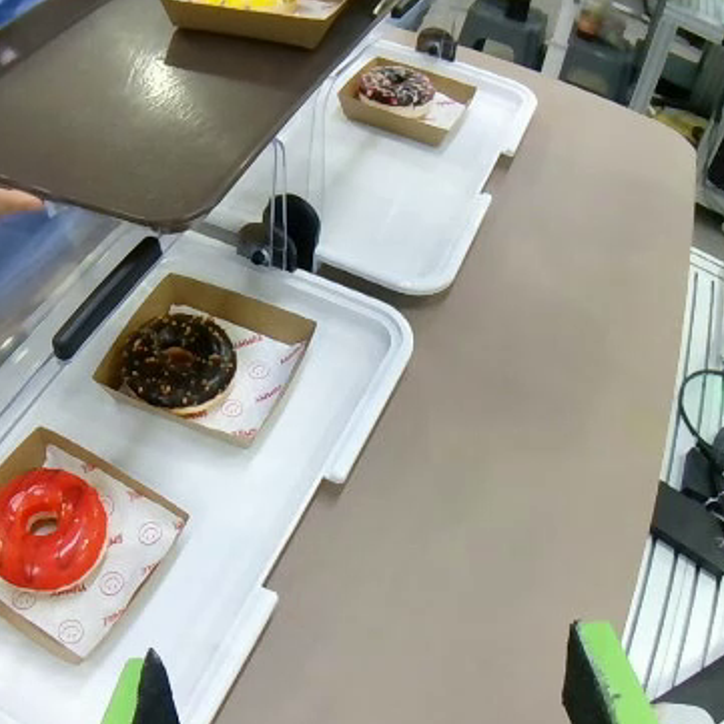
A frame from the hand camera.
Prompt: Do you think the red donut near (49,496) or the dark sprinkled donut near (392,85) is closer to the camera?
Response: The closer one is the red donut.

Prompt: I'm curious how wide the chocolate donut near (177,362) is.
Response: Roughly 9.0 centimetres.

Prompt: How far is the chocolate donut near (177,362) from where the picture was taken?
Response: Roughly 57.1 centimetres from the viewpoint.

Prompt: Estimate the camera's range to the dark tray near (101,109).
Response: I'd estimate 48.0 centimetres.

